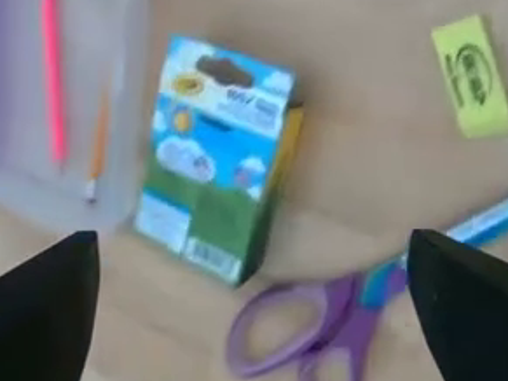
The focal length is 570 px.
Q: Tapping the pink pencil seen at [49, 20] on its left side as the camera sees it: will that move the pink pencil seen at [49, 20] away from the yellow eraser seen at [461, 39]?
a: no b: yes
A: a
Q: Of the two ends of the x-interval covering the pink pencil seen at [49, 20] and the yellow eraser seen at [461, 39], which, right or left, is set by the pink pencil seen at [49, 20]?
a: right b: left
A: b
